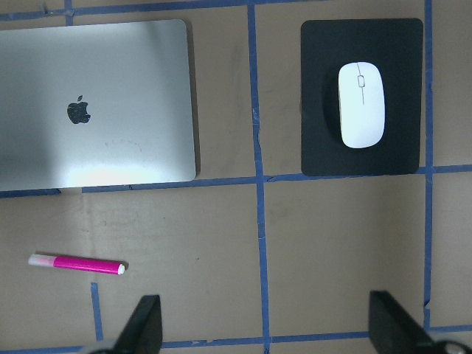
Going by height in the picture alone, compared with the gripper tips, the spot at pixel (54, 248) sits higher.
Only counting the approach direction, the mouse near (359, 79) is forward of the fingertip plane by 300 millimeters.
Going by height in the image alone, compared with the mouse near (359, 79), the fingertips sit lower.
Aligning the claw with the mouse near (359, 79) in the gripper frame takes 144 millimeters right and 151 millimeters up.
